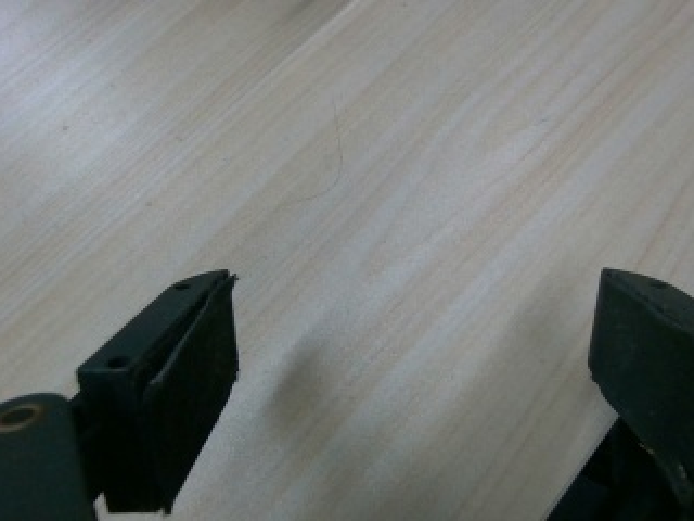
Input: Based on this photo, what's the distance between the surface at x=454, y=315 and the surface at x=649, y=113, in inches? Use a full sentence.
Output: The segment joining the surface at x=454, y=315 and the surface at x=649, y=113 has a length of 3 in.
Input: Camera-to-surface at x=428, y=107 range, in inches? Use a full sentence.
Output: The z-distance from the camera to the surface at x=428, y=107 is 6 in.
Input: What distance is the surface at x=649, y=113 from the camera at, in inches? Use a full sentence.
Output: Seen from the camera, the surface at x=649, y=113 lies at a depth of 5 in.
